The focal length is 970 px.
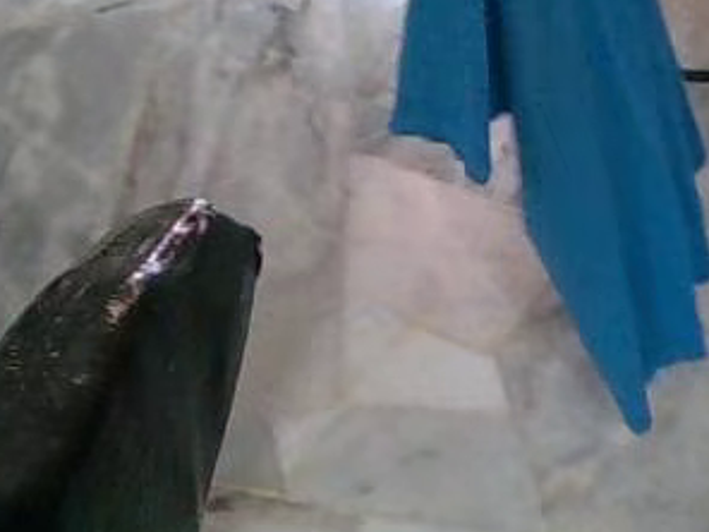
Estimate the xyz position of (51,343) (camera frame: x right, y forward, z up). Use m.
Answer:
(-0.021, 0.072, -0.005)

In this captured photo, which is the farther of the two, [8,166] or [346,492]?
[8,166]

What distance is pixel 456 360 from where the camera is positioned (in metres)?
1.013

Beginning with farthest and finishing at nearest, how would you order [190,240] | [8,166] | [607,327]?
1. [8,166]
2. [607,327]
3. [190,240]

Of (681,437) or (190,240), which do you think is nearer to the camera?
(190,240)

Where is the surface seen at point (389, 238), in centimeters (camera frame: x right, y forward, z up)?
(4.2, 114.9, 3.2)

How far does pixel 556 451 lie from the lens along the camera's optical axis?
0.921 meters

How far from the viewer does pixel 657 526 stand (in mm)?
853

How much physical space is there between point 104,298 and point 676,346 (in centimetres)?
82.6

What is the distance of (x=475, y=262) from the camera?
1097 mm

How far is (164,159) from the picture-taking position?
1.324 m

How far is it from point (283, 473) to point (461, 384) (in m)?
0.194

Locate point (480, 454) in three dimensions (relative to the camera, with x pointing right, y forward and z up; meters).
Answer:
(0.122, 0.936, -0.180)

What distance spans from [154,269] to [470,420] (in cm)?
90.3

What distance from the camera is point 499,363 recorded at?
100.0 cm

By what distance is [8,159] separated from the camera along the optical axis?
138.2 centimetres

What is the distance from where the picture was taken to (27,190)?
4.362 feet

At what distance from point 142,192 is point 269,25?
38.3 centimetres

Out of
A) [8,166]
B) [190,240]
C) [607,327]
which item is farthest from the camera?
[8,166]

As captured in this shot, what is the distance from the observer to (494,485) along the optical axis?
2.987 ft

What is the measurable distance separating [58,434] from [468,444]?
35.58 inches

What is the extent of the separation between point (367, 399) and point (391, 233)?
232mm
